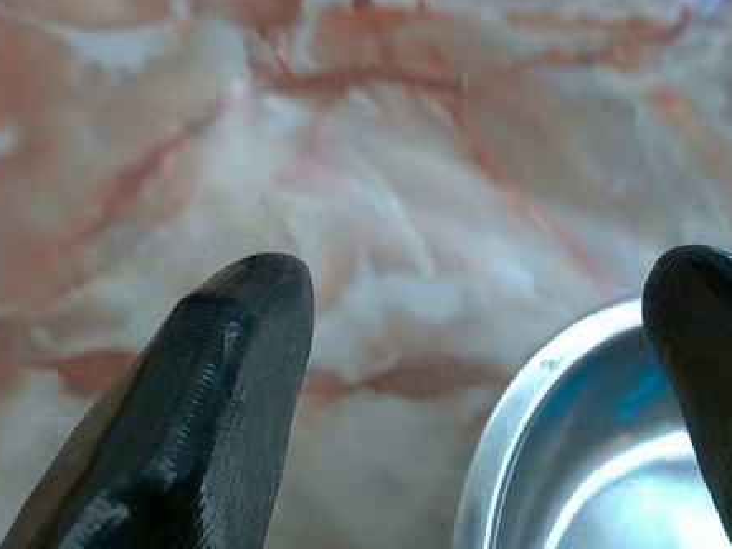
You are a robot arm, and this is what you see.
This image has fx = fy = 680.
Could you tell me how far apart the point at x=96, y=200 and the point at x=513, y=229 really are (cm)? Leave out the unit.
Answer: 14.4
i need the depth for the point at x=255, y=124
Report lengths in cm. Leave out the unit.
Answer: 25.6
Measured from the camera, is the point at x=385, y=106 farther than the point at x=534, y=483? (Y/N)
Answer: Y
